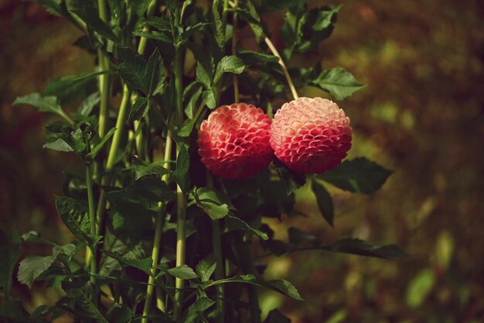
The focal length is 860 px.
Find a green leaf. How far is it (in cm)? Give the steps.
Position in the image: (264, 283)
Opposite edges: (207, 285), (303, 299)
Size in pixels = √((303 − 207)² + (299 − 285)²) = 97 px
True size ≈ 9.4 cm
Depth = focal length × true size / size in pixels = 860 × 9.4 / 97 = 83.3 cm
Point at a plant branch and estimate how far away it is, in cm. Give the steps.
Position in the image: (282, 67)
Opposite edges: (267, 37), (298, 97)
Size in pixels = √((298 − 267)² + (97 − 37)²) = 68 px
True size ≈ 7.0 cm
Depth = focal length × true size / size in pixels = 860 × 7.0 / 68 = 88.5 cm
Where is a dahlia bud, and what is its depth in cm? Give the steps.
Position in the image: (311, 135)
Opposite edges: (270, 131), (350, 139)
Size in pixels = √((350 − 270)² + (139 − 131)²) = 80 px
True size ≈ 7.7 cm
Depth = focal length × true size / size in pixels = 860 × 7.7 / 80 = 82.8 cm
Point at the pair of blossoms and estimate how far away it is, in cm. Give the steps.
Position in the image: (277, 136)
Opposite edges: (198, 144), (351, 132)
Size in pixels = √((351 − 198)² + (144 − 132)²) = 153 px
True size ≈ 15.0 cm
Depth = focal length × true size / size in pixels = 860 × 15.0 / 153 = 84.3 cm
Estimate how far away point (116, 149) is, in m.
0.913
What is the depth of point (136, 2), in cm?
87.7
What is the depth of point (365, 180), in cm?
97.0
